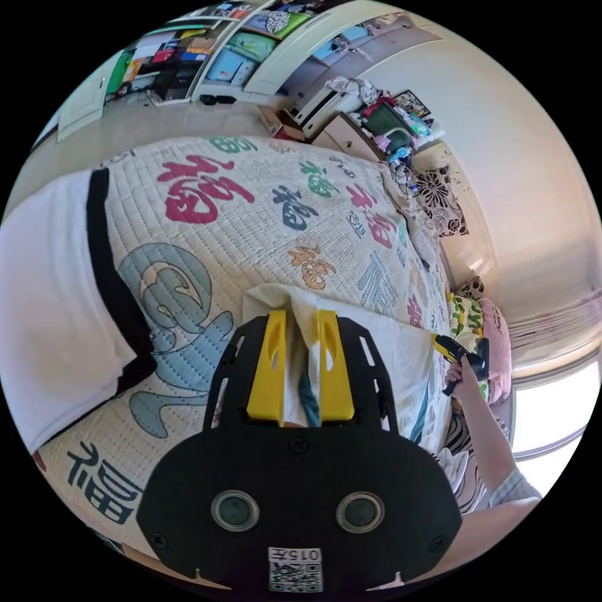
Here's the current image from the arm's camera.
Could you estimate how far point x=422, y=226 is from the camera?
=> Maybe 91.9 cm.
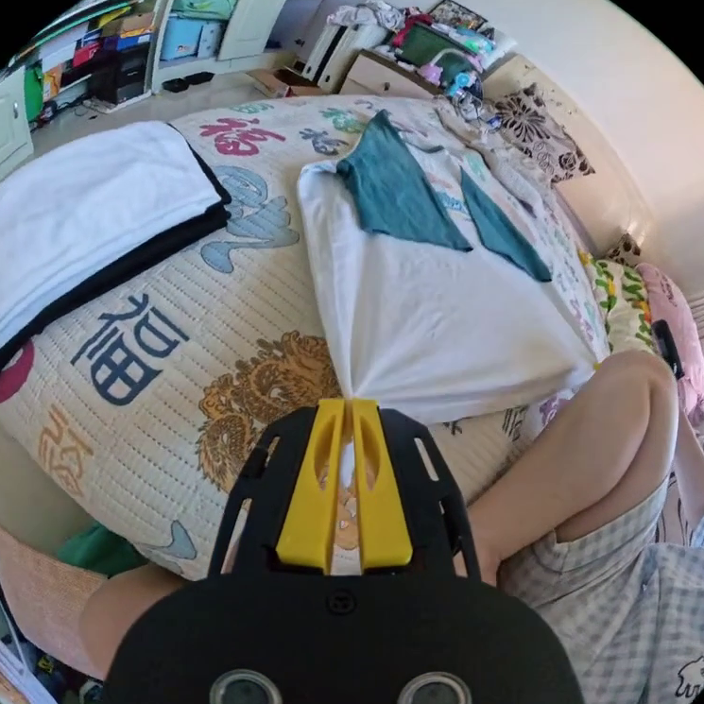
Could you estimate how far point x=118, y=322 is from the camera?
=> Maybe 16.7 cm.
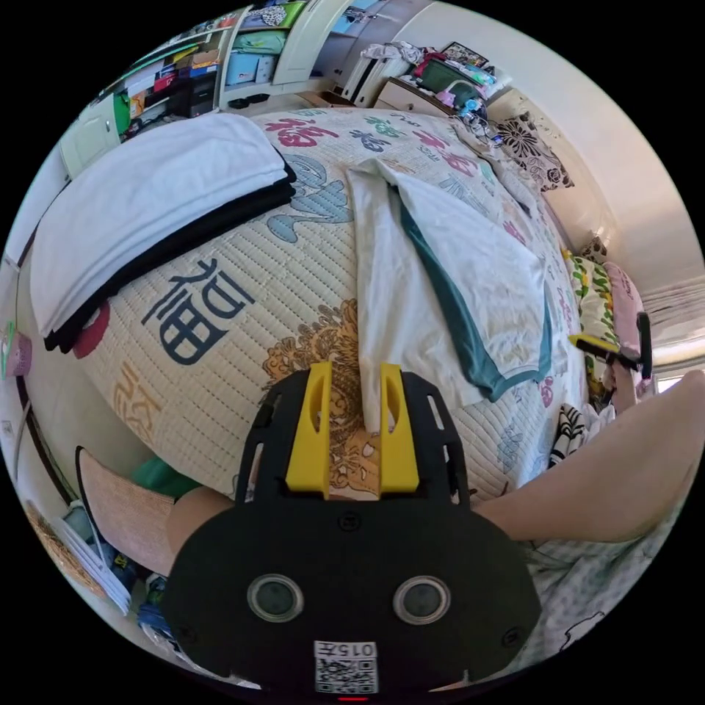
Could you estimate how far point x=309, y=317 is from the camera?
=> Maybe 17.7 cm.
